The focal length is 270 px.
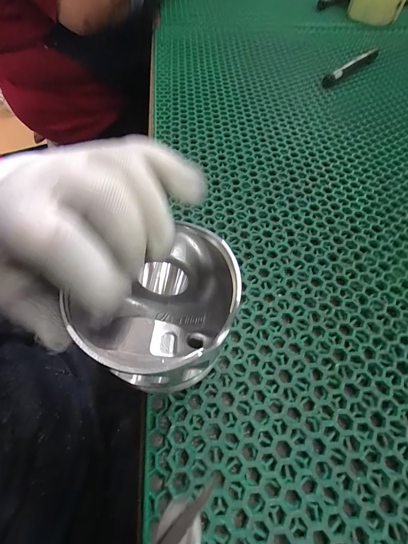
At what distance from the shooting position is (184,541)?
0.10 m

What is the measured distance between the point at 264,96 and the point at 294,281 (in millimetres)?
286

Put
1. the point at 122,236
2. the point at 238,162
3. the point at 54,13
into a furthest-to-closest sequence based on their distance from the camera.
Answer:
the point at 54,13, the point at 238,162, the point at 122,236

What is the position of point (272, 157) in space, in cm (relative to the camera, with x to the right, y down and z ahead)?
(7.8, -13.1, 30.7)

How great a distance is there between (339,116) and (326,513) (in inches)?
15.90

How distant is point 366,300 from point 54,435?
0.29 meters

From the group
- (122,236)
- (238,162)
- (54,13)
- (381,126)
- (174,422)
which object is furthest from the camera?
(54,13)

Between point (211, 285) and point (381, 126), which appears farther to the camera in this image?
point (381, 126)

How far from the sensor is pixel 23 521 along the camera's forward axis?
200 millimetres

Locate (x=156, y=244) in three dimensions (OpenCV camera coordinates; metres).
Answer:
(-0.024, -0.014, 0.136)

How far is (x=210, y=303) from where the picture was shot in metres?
0.18

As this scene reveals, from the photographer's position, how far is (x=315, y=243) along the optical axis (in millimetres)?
245

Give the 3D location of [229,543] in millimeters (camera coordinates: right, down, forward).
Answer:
(14, 143, 142)

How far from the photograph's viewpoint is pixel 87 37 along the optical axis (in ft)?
1.65

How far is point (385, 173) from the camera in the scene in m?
0.29

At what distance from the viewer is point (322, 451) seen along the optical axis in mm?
164

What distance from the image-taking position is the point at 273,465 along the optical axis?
0.527 ft

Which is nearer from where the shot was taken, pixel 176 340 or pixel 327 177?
pixel 176 340

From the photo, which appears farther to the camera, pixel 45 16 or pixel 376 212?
pixel 45 16

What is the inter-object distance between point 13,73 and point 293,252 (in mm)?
784

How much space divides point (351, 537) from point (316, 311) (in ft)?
0.43

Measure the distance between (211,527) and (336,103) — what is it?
46.5cm

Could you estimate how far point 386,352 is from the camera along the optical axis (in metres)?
0.19
